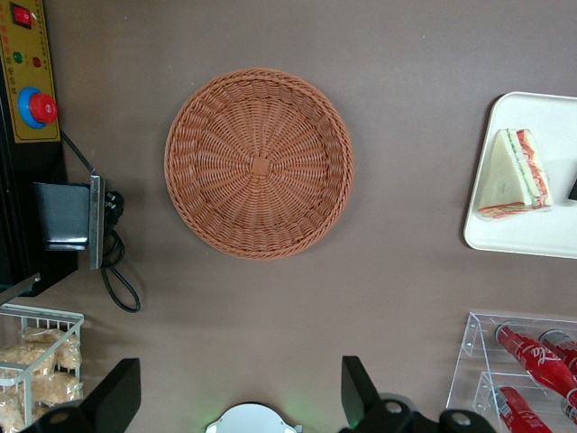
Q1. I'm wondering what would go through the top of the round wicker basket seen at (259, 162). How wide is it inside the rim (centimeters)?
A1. 27.6

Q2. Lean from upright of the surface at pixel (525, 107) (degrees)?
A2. 89

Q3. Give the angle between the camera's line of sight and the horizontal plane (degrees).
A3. 76

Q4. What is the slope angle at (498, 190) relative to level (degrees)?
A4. 86

